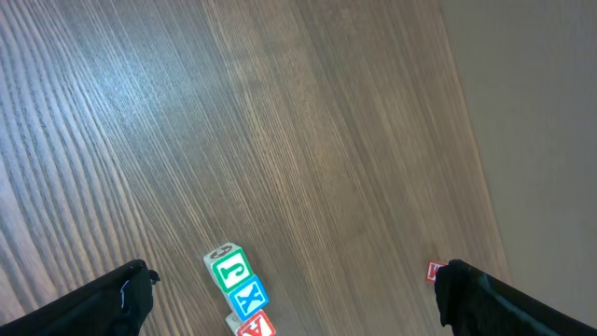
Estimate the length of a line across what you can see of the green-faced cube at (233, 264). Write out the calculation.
Actual size: about 3.2 cm
Opposite edges: (212, 276), (246, 257)
Size in pixels = sqrt((246 - 212)^2 + (276 - 257)^2) = 39 px
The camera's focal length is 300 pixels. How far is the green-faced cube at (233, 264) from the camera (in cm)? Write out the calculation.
Distance = focal length * actual size / size in pixels = 300 * 3.2 / 39 = 24.6 cm
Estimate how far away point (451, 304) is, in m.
0.093
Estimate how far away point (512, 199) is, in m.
0.492
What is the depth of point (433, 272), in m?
0.427
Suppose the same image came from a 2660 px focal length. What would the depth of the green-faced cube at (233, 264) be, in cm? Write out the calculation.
Distance = focal length * actual size / size in pixels = 2660 * 3.2 / 39 = 218.3 cm
